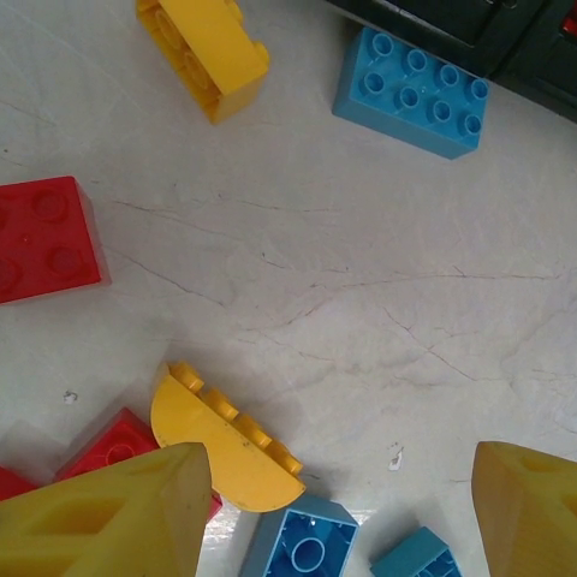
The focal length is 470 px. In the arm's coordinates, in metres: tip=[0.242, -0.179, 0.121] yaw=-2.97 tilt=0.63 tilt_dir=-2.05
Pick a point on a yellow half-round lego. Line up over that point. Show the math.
Yellow half-round lego: pixel (218, 434)
Where the gripper would land: (232, 388)
Offset right in the image ~ -0.011 m
Offset up in the image ~ -0.009 m
Image right, in the arm's axes = (cos(yaw), sin(yaw)) = (cos(-2.97), sin(-2.97)) = (-0.985, -0.171)
Image up, in the arm's axes = (-sin(yaw), cos(yaw)) = (0.171, -0.985)
Move = offset right * image right + offset up * image up = -0.011 * (-0.985, -0.171) + (-0.009) * (0.171, -0.985) = (0.009, 0.011) m
New position = tip + move = (0.242, -0.179) + (0.009, 0.011) = (0.251, -0.168) m
Length of the move = sqrt(0.009**2 + 0.011**2) = 0.014 m
Lined up before the move (within 0.02 m)? 0.014 < 0.02, so yes
